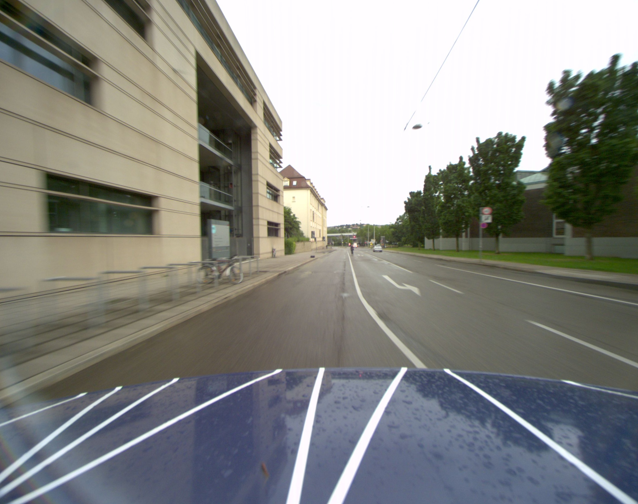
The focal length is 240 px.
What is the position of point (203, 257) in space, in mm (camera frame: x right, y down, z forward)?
(-7153, 356, 15221)

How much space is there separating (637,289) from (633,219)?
18704 millimetres

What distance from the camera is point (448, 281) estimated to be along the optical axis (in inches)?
421

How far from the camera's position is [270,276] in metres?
11.9

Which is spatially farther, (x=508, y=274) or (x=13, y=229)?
(x=508, y=274)

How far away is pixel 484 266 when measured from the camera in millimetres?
18249

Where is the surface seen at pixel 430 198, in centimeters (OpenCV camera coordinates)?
(2169, -1046, 4670)

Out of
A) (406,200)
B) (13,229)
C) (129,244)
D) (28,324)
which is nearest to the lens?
(28,324)

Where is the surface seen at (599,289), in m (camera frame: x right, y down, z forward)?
(10.35, 1.39, 8.86)

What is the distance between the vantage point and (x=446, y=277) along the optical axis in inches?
467

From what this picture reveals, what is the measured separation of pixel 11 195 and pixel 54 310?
3084 mm

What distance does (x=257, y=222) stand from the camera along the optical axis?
23.3m

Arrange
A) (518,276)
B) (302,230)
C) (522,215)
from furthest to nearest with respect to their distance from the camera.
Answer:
(302,230) > (522,215) > (518,276)

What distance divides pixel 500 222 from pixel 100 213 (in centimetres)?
3345

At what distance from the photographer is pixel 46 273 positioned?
22.6 feet

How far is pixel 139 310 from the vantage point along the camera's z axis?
18.0 ft

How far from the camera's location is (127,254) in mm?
9327

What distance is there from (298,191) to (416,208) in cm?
3054

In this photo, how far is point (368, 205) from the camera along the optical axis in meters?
40.1

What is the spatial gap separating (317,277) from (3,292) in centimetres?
987

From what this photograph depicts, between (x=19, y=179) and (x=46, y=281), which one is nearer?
(x=19, y=179)

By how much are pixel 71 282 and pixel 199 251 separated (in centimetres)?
637

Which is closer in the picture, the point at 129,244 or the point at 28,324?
the point at 28,324
